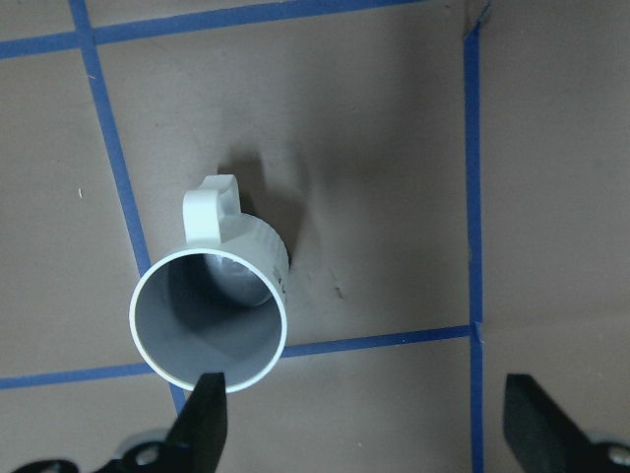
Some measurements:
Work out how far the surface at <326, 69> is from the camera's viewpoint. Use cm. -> 29.2 cm
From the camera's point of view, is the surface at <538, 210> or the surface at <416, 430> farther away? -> the surface at <416, 430>
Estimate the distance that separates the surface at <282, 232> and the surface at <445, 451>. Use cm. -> 24.0 cm
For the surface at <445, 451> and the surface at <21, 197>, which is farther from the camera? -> the surface at <445, 451>
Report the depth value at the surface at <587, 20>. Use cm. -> 28.6 cm
